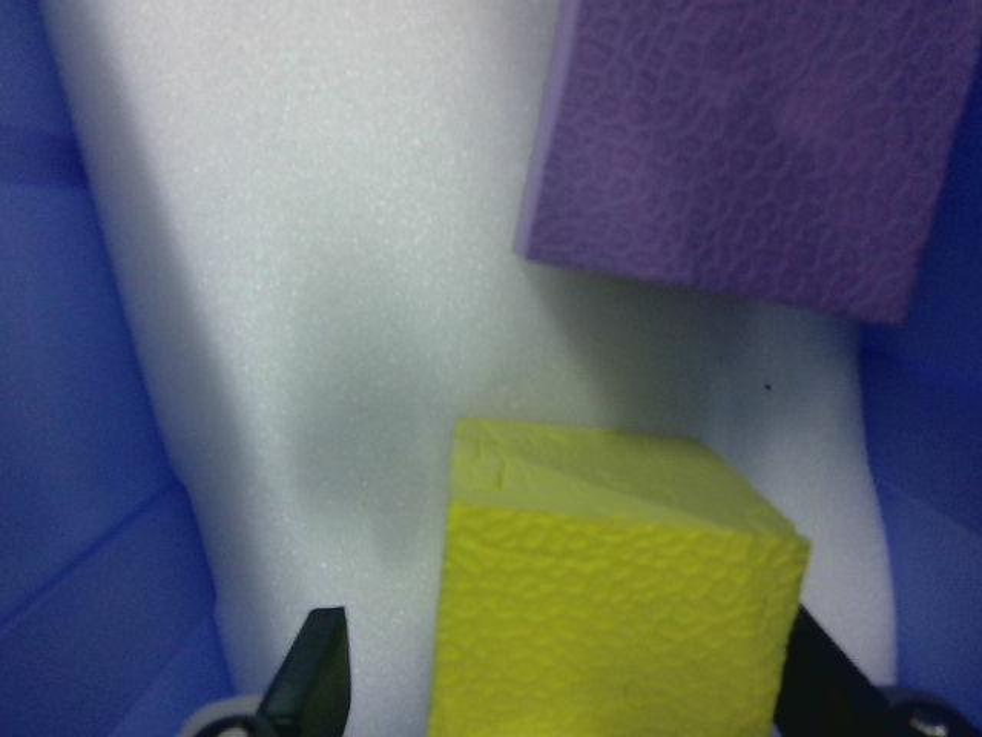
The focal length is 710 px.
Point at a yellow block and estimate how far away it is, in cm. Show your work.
Pixel: (619, 598)
Endpoints: (441, 576), (795, 607)
Apparent span = √((795 - 441)² + (607 - 576)²) = 355 px
Actual span ≈ 5.8 cm
Depth = focal length · actual span / apparent span = 710 · 5.8 / 355 = 11.6 cm
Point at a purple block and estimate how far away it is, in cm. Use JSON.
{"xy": [752, 149], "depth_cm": 10.6}
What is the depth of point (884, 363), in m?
0.164
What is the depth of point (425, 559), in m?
0.183
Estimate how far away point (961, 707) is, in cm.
16.3
